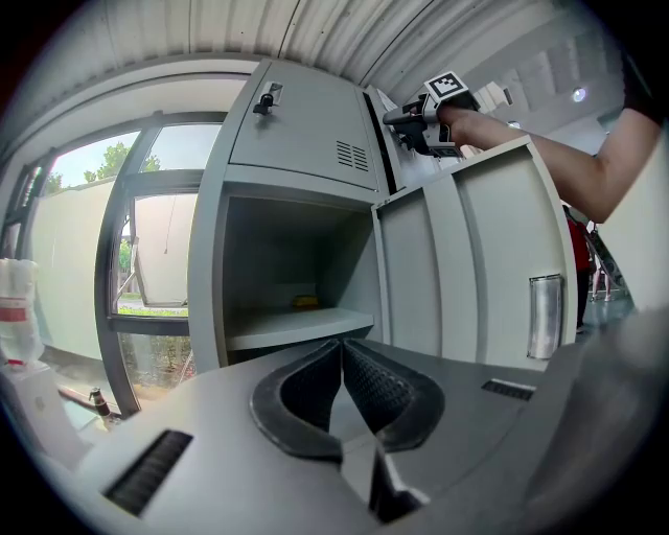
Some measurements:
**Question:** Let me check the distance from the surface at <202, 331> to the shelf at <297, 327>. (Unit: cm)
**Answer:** Approx. 14.6 cm

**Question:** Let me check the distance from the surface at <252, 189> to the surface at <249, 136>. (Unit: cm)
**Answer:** Approx. 9.9 cm

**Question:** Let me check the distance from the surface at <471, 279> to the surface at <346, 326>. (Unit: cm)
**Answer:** Approx. 21.1 cm

